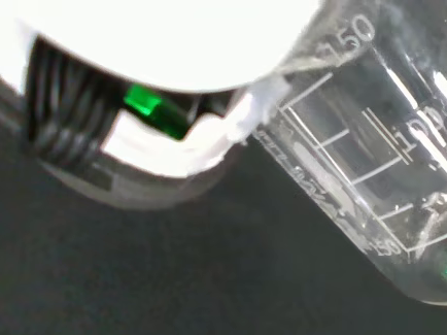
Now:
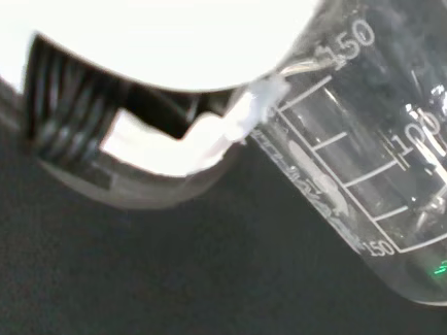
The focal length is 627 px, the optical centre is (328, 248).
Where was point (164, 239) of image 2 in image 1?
[178, 253]
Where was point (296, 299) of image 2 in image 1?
[315, 315]
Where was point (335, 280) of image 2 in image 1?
[356, 295]
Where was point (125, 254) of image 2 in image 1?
[139, 268]
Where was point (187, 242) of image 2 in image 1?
[202, 256]
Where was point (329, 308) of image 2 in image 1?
[350, 324]
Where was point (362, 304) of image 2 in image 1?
[384, 320]
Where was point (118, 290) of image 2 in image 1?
[132, 305]
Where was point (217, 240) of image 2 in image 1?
[233, 254]
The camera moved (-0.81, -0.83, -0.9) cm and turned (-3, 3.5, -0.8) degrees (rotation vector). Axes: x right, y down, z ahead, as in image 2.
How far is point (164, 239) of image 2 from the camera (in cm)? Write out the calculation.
Same point in image 1: (178, 253)
Lens distortion: small
Without the rotation = (178, 253) rotated by (3, -3.5, 0.8) degrees = (137, 218)
Parallax in x = 137 - 164 = -27 px
Pixels from centre = 137 - 328 = -191 px
Depth = (focal length * move right - pixels from centre * move ahead) / parallax = (627 * (-0.81) - (-191) * (-0.9)) / (-27) = (-507.87 - 171.9) / (-27) = -679.77 / (-27) = 25.2 cm
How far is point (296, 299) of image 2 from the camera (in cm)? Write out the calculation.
Same point in image 1: (315, 315)
Lens distortion: small
Without the rotation = (315, 315) rotated by (3, -3.5, 0.8) degrees = (276, 282)
Parallax in x = 276 - 296 = -20 px
Pixels from centre = 276 - 328 = -52 px
Depth = (focal length * move right - pixels from centre * move ahead) / parallax = (627 * (-0.81) - (-52) * (-0.9)) / (-20) = (-507.87 - 46.8) / (-20) = -554.67 / (-20) = 27.7 cm
